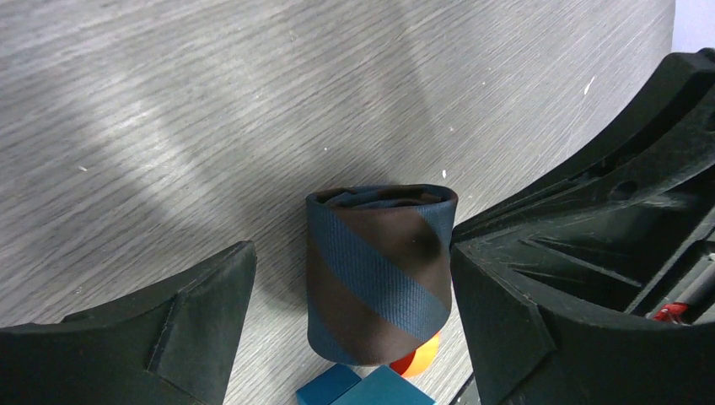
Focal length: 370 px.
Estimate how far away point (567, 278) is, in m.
0.171
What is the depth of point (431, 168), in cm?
23.3
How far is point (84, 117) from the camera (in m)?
0.118
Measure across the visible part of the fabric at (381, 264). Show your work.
Real span ~ 8.1 cm
Endpoints: (381, 187), (383, 364)
Span in pixels = sqrt((383 - 381)**2 + (364 - 187)**2) = 177 px
